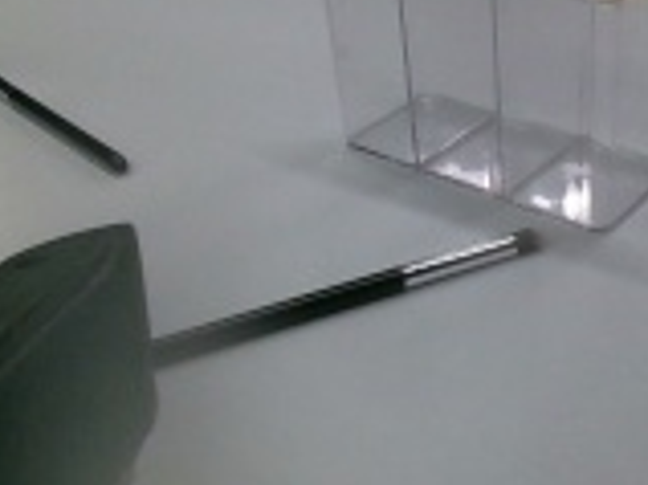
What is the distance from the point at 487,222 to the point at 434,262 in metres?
0.04

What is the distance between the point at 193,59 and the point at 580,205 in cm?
25.1

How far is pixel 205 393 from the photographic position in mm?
264

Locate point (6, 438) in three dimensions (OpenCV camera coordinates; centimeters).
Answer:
(-2.3, 1.4, 7.1)

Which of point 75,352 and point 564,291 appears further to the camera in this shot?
point 564,291

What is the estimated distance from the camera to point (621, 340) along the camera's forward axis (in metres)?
0.25

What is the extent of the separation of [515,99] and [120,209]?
15.7 cm

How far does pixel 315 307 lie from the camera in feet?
0.94

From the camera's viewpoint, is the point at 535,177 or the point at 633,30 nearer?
the point at 633,30

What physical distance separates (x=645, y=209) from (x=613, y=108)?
52 mm

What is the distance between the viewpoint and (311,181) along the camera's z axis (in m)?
0.35

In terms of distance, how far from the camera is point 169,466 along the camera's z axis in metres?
0.24

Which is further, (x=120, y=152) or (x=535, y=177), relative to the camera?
(x=120, y=152)

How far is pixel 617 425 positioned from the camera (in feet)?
0.74

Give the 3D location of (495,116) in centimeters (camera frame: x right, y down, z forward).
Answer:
(6.0, -4.4, 30.1)

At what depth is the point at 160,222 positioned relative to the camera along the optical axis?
1.129ft

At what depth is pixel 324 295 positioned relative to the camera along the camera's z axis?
0.28 m
